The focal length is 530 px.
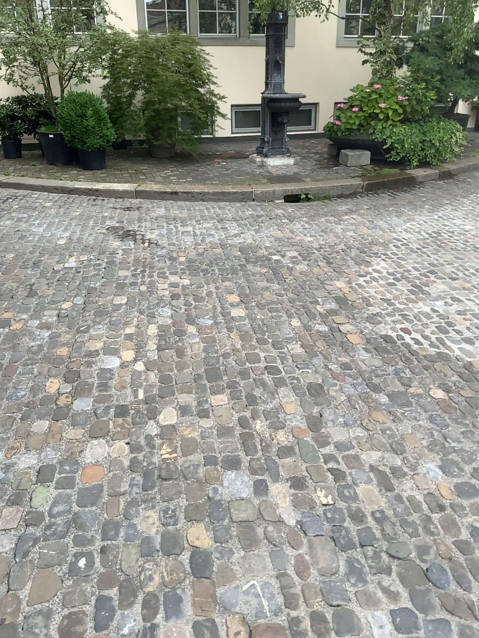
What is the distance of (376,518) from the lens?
1991 millimetres

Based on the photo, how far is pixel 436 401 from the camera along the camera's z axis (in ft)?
8.79

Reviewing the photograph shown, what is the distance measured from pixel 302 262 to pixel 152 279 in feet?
4.36

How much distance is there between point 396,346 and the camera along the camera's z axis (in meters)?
3.21

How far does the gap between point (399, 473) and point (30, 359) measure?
205cm

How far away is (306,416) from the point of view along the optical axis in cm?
258

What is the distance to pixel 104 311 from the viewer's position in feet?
11.8

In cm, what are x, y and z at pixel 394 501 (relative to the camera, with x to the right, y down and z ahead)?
(61, 74, 207)

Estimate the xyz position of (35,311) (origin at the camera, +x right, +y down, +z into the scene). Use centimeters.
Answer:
(-137, 0, 358)

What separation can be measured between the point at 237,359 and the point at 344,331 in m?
0.77

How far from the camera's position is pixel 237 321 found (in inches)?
139

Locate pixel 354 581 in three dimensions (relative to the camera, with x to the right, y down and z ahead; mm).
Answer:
(381, 885, 1747)

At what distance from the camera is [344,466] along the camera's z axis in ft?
7.39

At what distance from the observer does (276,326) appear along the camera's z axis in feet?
11.4

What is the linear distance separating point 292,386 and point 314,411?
0.25m

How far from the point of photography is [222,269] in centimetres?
443
